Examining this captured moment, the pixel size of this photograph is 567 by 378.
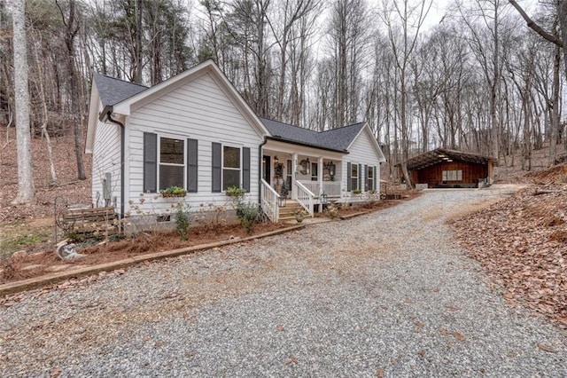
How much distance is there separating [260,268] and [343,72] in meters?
20.0

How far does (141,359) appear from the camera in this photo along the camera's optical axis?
2.21 meters

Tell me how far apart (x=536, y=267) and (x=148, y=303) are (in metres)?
6.07

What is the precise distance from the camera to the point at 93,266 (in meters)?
4.17

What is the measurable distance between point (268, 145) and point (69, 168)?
14.9 meters

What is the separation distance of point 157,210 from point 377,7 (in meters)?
21.5

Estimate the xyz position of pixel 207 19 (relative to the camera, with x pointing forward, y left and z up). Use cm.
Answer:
(1775, 551, 1228)

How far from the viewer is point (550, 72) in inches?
863

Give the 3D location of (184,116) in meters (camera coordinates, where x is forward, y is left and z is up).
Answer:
(7.08, 2.87, 2.10)

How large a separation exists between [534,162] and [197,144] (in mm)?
29817

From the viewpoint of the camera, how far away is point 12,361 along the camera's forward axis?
2189 mm

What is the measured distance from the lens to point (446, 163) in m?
24.4

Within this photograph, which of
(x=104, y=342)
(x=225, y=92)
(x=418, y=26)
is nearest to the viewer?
(x=104, y=342)

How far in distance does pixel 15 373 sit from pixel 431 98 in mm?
28767

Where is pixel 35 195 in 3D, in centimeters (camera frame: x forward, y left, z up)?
(1055, 1070, -29)

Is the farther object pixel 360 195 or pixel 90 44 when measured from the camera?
pixel 90 44

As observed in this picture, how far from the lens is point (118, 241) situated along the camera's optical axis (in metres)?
5.62

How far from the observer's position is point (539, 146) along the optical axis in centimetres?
2772

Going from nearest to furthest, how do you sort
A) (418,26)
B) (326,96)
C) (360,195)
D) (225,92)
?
(225,92) → (360,195) → (418,26) → (326,96)

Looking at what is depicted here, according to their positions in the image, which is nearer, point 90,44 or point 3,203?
point 3,203

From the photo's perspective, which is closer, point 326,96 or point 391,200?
point 391,200

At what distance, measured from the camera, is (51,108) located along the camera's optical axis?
1881cm

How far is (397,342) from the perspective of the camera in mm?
2473
